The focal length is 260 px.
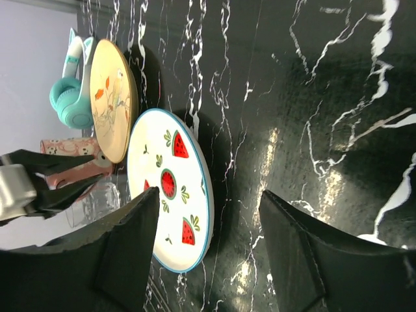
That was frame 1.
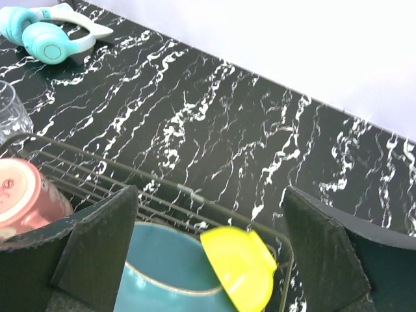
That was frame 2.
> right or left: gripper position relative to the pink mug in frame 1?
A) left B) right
B) right
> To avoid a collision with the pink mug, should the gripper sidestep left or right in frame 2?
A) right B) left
A) right
